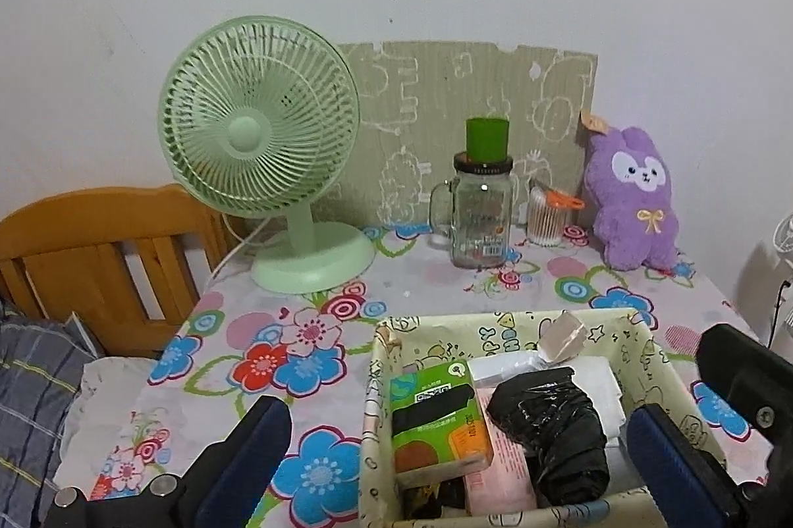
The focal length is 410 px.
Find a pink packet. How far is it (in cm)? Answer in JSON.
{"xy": [502, 488], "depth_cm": 21.0}
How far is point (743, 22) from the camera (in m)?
0.457
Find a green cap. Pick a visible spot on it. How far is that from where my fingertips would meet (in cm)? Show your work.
Where the fingertips would meet: pixel (456, 389), depth ≈ 13.1 cm
Green cap: pixel (487, 134), depth ≈ 44.3 cm
Forward = object depth - fingertip depth = 44.3 - 13.1 = 31.2 cm
Right of the fingertips ≈ 3.5 cm
Down from the fingertips ≈ -20.6 cm
Total distance = √(forward² + right² + down²) = √(31.2² + 3.5² + (-20.6)²) = 37.6 cm
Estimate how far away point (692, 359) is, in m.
0.378
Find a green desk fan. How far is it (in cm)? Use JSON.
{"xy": [260, 114], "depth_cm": 31.1}
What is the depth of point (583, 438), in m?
0.187
